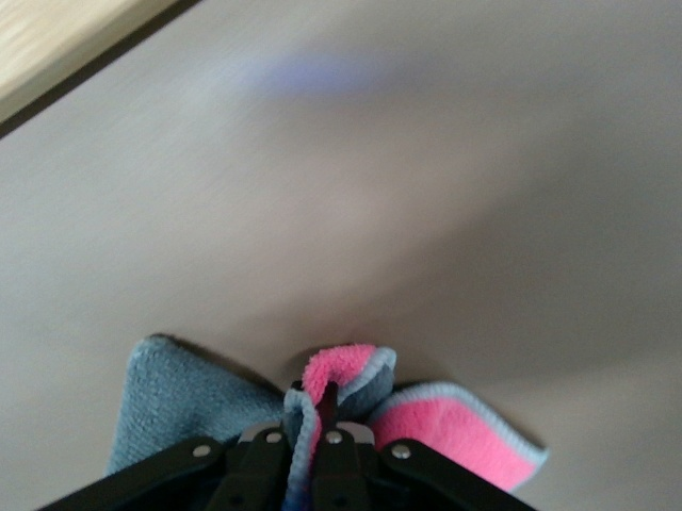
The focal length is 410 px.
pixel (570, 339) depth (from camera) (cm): 15.1
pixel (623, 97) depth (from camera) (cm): 12.2
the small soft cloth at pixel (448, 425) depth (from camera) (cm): 15.2
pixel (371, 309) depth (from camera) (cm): 14.8
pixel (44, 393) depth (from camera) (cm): 16.4
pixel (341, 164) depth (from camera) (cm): 13.0
